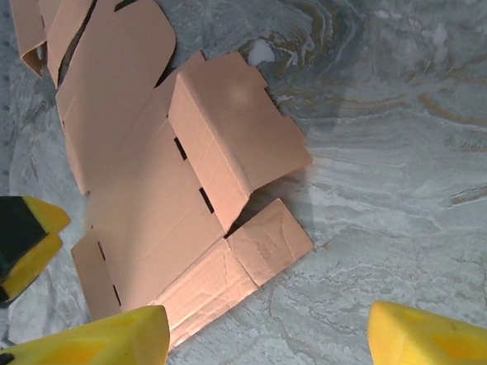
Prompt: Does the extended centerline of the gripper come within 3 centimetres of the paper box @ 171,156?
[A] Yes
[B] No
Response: [B] No

